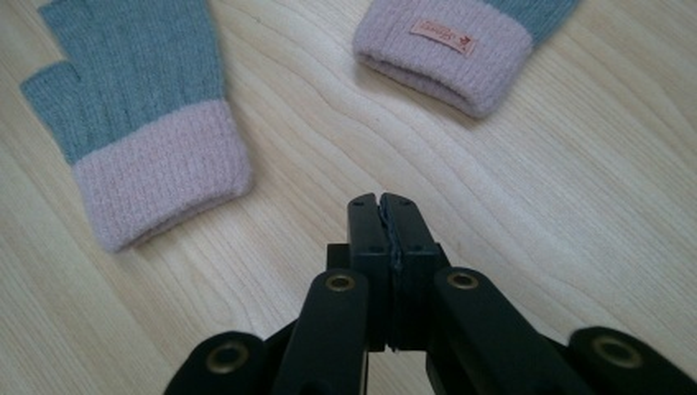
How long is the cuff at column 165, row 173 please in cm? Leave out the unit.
8.0
